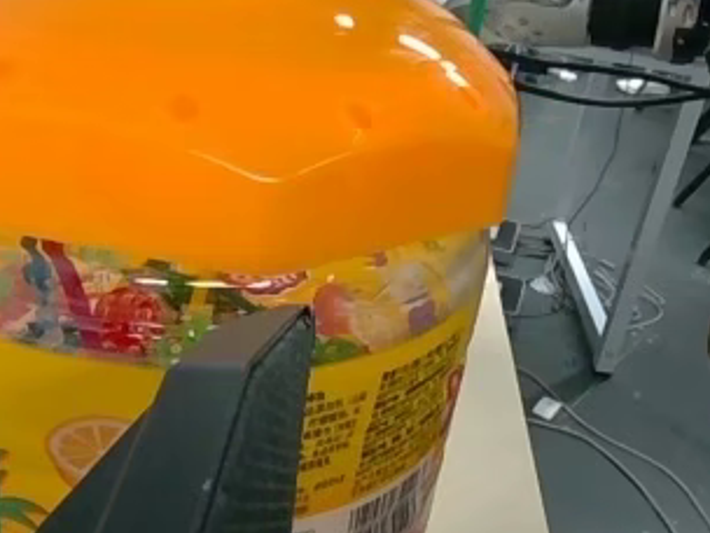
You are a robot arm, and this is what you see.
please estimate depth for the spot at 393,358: 16.0 cm.
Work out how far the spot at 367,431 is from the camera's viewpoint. 16.5 cm.
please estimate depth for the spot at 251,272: 13.8 cm.
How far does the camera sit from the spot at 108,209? 13.1 cm.
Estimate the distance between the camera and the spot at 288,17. 14.7 cm.
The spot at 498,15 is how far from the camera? 48.9 cm.
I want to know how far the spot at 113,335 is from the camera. 14.1 cm.
